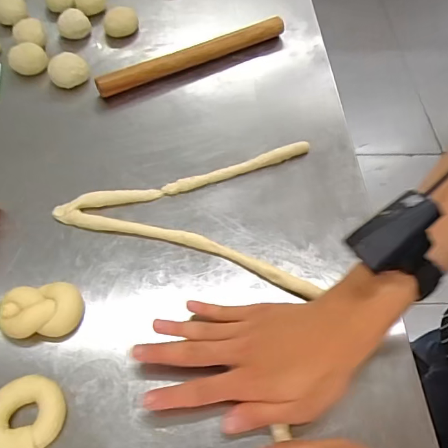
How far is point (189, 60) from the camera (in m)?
0.591
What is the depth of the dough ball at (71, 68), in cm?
57.6
